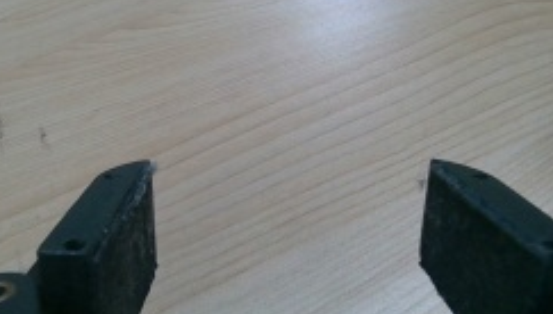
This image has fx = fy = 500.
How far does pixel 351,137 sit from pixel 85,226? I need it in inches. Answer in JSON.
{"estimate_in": 6.7}
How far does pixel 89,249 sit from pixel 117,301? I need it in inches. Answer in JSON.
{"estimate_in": 0.5}
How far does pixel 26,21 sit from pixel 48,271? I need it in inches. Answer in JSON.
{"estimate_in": 11.3}
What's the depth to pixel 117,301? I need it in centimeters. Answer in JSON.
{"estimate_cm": 7.8}
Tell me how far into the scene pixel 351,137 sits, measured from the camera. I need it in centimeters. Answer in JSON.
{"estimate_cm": 23.3}
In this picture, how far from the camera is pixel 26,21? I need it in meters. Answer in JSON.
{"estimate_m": 0.304}
